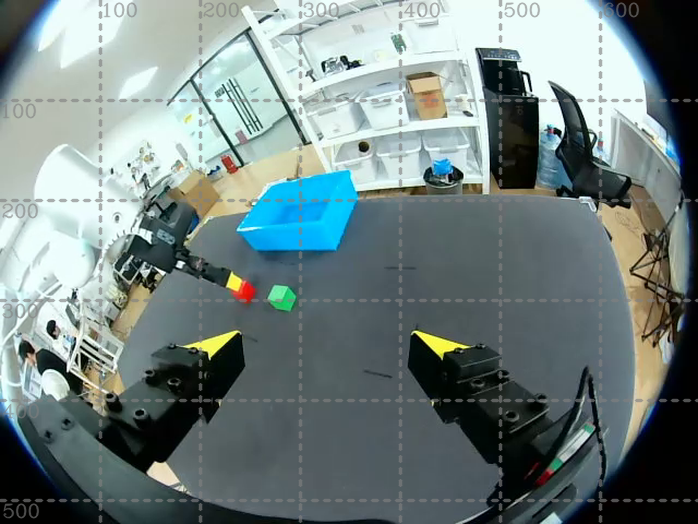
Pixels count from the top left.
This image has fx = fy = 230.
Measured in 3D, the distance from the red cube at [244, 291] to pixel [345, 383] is 251 millimetres.
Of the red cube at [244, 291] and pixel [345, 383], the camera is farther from the red cube at [244, 291].
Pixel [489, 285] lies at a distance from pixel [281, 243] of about 380 millimetres.
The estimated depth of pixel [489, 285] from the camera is 258 millimetres.
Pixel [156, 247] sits 249 millimetres from the camera.
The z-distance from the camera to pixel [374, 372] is 249 millimetres.
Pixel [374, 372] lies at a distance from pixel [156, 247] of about 332 millimetres.
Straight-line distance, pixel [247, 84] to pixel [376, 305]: 4000 millimetres.
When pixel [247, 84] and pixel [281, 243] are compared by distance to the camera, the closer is pixel [281, 243].
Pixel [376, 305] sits 312 millimetres from the camera.
